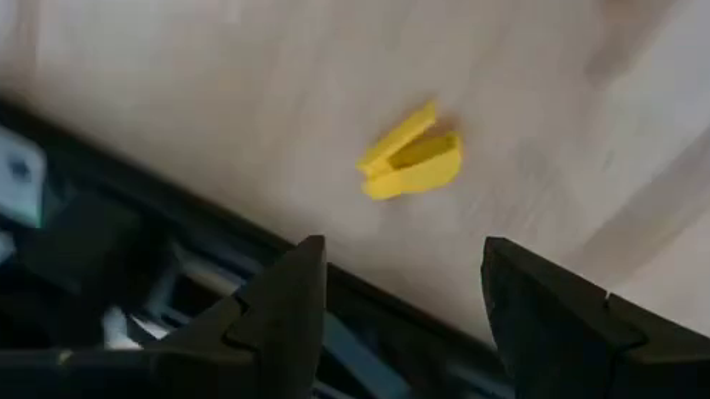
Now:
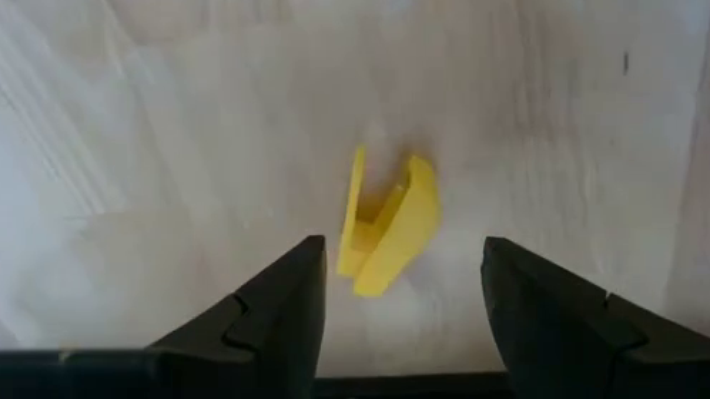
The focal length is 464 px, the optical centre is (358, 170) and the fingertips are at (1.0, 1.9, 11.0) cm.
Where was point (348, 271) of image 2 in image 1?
[371, 170]
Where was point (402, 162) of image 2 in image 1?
[446, 127]
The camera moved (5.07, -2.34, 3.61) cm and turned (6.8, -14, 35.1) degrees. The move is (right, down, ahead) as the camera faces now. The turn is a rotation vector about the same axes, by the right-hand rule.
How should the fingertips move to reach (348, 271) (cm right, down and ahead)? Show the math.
Same point in image 1: (371, 170)
Lens distortion: small
With the camera's turn undone = (371, 170) rotated by (-6.8, 14, -35.1) degrees = (495, 180)
Parallax in x = 495 - 348 = 147 px
Pixels from centre = 495 - 358 = 137 px
Depth = (focal length * move right - pixels from centre * move ahead) / parallax = (464 * 5.07 - 137 * 3.61) / 147 = (2352.48 - 494.57) / 147 = 1857.91 / 147 = 12.6 cm
Right of the camera = (x - centre x) * depth / focal length = (348 - 358) * 12.6 / 464 = -0.3 cm
Down from the camera = (y - centre y) * depth / focal length = (271 - 170) * 12.6 / 464 = 2.7 cm
From the fingertips = (right, down, depth) - fingertips = (-0.3, 2.7, 12.6) - (1.0, 1.9, 11.0) = (-1.3, 0.8, 1.6) cm
Between the fingers? maybe
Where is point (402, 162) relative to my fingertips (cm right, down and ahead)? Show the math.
Same point in image 1: (446, 127)
Lens distortion: small
With the camera's turn undone = (446, 127) rotated by (-6.8, 14, -35.1) degrees = (535, 97)
Parallax in x = 535 - 402 = 133 px
Pixels from centre = 535 - 358 = 177 px
Depth = (focal length * move right - pixels from centre * move ahead) / parallax = (464 * 5.07 - 177 * 3.61) / 133 = (2352.48 - 638.97) / 133 = 1713.51 / 133 = 12.9 cm
Right of the camera = (x - centre x) * depth / focal length = (402 - 358) * 12.9 / 464 = 1.2 cm
Down from the camera = (y - centre y) * depth / focal length = (162 - 170) * 12.9 / 464 = -0.2 cm
From the fingertips = (right, down, depth) - fingertips = (1.2, -0.2, 12.9) - (1.0, 1.9, 11.0) = (0.2, -2.1, 1.9) cm
Between the fingers? no
